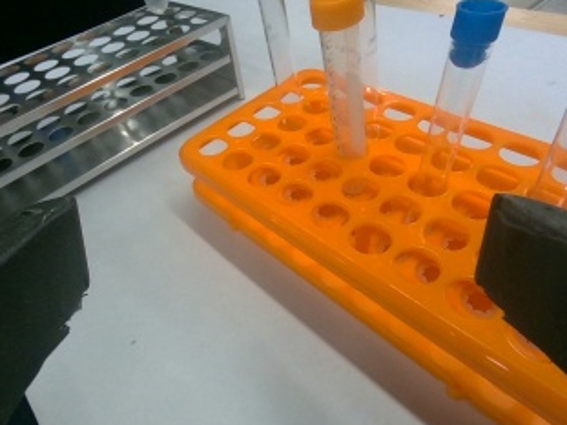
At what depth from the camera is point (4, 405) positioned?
0.057m

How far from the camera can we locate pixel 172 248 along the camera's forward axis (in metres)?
0.244

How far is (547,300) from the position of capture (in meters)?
0.074

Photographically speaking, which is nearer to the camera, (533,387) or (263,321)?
(533,387)

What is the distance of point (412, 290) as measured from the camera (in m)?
0.156

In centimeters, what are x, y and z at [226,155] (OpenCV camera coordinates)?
(-3.3, -3.2, 22.6)

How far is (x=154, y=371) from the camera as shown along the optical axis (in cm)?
19.0

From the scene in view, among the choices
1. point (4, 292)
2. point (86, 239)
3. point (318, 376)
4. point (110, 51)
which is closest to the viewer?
point (4, 292)

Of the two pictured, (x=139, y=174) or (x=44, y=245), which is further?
(x=139, y=174)

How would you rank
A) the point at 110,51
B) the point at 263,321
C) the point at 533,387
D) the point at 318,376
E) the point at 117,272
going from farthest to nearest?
1. the point at 110,51
2. the point at 117,272
3. the point at 263,321
4. the point at 318,376
5. the point at 533,387

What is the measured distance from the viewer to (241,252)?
238mm

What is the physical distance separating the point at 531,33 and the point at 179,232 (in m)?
0.381

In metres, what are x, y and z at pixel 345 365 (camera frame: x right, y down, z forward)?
(0.028, 0.071, 0.185)

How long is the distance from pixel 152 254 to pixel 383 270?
14.6cm

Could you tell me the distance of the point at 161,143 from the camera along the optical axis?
1.070 ft

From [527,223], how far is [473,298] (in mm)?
88

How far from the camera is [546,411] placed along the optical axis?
5.06 inches

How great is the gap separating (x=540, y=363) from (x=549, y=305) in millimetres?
75

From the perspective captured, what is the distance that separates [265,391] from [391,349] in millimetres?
62

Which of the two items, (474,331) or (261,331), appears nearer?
(474,331)

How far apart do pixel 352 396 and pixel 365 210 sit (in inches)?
3.24

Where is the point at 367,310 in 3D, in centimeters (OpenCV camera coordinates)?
(3.7, 4.3, 17.8)

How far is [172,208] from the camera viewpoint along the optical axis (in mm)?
269
